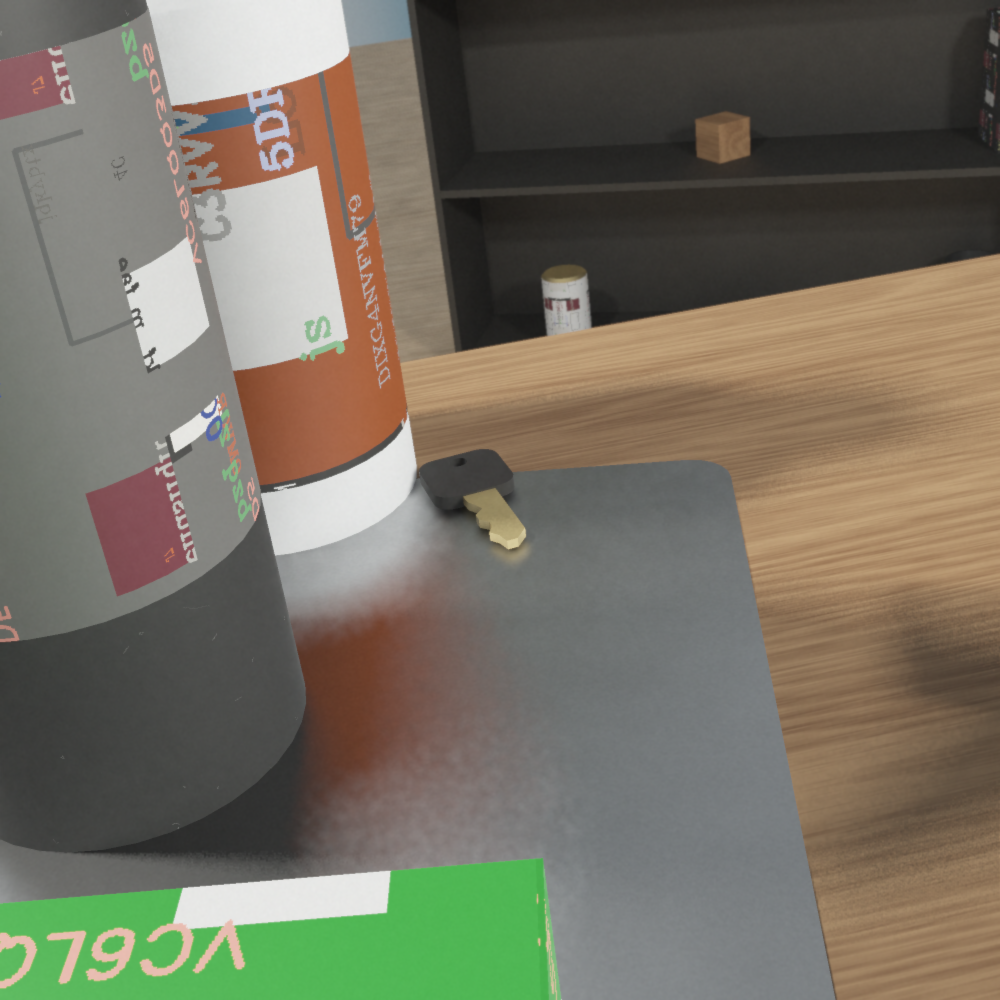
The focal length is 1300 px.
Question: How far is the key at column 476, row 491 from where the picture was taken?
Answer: Approximately 280 millimeters.

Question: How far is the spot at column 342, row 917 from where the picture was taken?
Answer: Approximately 147 millimeters.

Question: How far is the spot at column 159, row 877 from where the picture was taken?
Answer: Approximately 194 millimeters.

